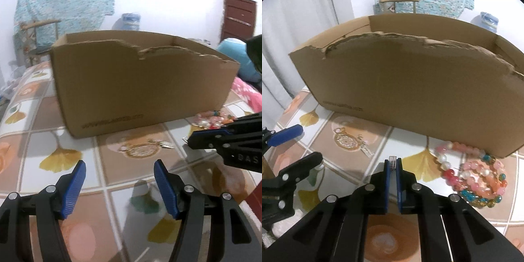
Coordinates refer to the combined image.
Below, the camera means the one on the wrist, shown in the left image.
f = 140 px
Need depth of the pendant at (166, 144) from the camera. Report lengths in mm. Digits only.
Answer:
180
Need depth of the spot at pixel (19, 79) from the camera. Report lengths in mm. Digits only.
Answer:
1023
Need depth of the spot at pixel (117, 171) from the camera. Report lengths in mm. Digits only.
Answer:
146
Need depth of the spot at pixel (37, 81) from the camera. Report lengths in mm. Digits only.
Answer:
288
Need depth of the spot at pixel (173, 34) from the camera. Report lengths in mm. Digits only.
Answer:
1903
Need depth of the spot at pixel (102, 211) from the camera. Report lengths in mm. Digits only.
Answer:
112
